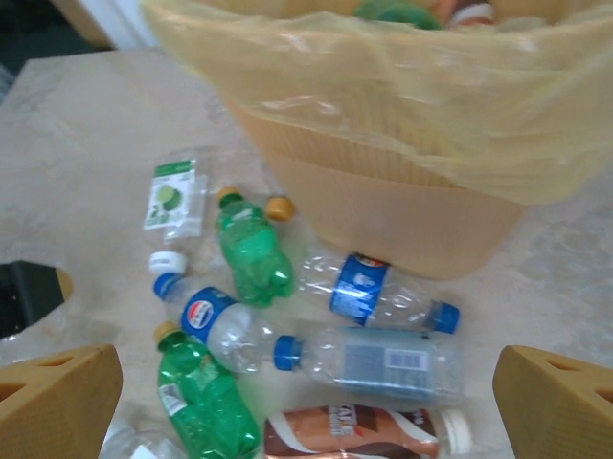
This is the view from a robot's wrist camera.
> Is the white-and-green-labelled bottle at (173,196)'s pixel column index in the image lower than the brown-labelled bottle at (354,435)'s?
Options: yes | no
yes
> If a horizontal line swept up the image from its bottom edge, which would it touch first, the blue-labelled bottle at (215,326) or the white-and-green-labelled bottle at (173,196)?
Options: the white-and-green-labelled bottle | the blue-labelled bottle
the blue-labelled bottle
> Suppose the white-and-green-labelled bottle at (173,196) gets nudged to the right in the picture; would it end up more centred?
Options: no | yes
yes
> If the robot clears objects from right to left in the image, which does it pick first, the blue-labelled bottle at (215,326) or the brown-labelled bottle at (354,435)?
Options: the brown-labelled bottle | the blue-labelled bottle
the brown-labelled bottle
